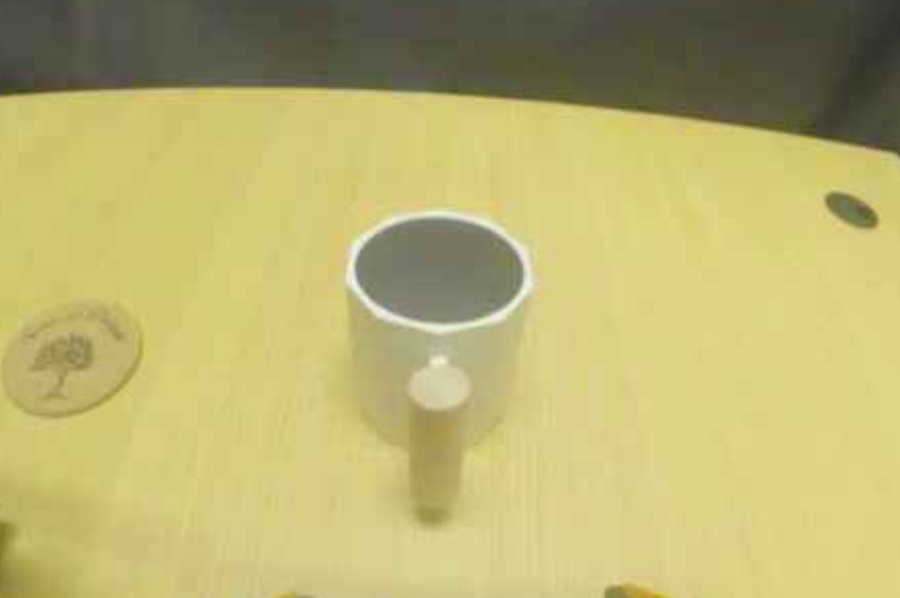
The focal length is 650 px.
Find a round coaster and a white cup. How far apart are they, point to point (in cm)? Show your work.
Round coaster: pixel (74, 356), depth ≈ 34.0 cm
White cup: pixel (434, 259), depth ≈ 32.2 cm
Gap in the image plane ≈ 22.6 cm
Depth gap = 34.0 − 32.2 = 1.8 cm
Straight-line distance = √(gap in the image plane² + depth gap²) = √(22.6² + 1.8²) = 22.7 cm
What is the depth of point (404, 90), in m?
0.651
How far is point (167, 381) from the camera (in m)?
0.341
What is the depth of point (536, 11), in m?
0.578
